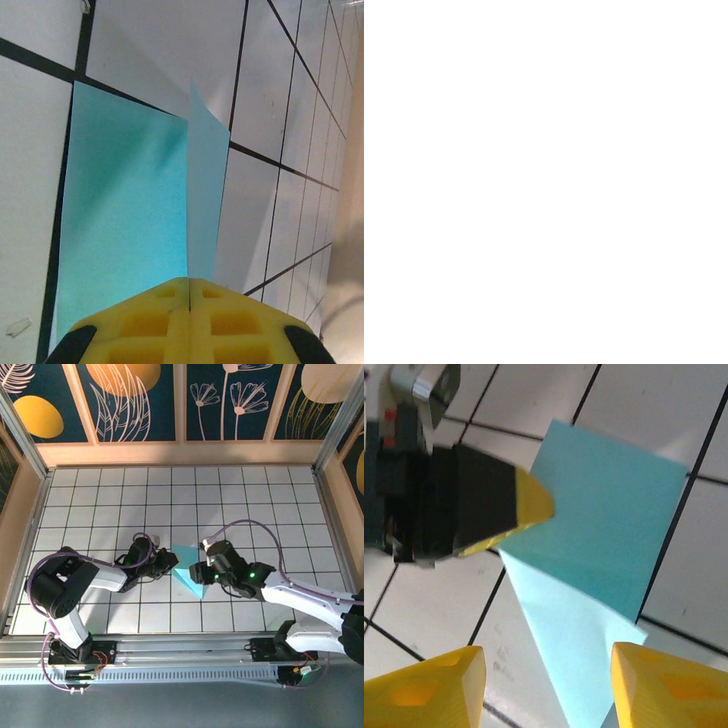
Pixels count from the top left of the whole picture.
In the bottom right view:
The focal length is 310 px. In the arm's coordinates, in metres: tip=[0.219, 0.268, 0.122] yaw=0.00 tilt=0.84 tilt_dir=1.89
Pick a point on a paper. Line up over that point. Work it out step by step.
Paper: pixel (609, 522)
Spot straight below the gripper: (602, 654)
Gap right in the picture ~ 0.012 m
Gap up in the picture ~ 0.088 m
Picture right, in the arm's axes = (cos(yaw), sin(yaw)) = (cos(0.00), sin(0.00)) = (1.000, 0.000)
Picture up, in the arm's axes = (-sin(yaw), cos(yaw)) = (0.000, 1.000)
Move = gap right * picture right + gap up * picture up = 0.012 * (1.000, 0.000) + 0.088 * (0.000, 1.000) = (0.012, 0.088) m
Target = tip + move = (0.219, 0.268) + (0.012, 0.088) = (0.231, 0.356) m
Length of the move = sqrt(0.012**2 + 0.088**2) = 0.089 m
Already lined up (within 0.02 m)? 0.089 >= 0.02, so no
